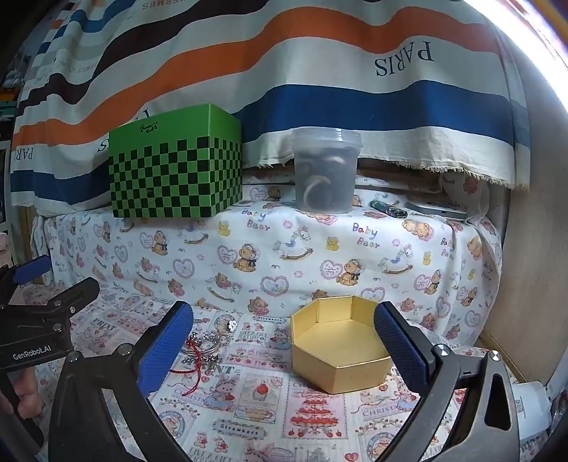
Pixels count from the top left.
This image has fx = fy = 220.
**Question:** In this picture, how far from the camera is the spot at pixel <235, 330>?
**Answer:** 25.6 cm

**Question:** What depth does the camera see the spot at pixel <246, 53> at?
**Answer:** 26.9 cm

**Question:** checking depth order, the spot at pixel <221, 104> or the spot at pixel <402, 93> nearer the camera?
**Answer:** the spot at pixel <402, 93>

**Question:** Depth reading at the spot at pixel <382, 248>?
**Answer:** 24.0 cm

**Question:** Estimate depth: the spot at pixel <346, 74>.
**Answer:** 23.7 cm

**Question:** How far off is the spot at pixel <338, 154> from whoever took this picture?
**Answer:** 23.6 cm

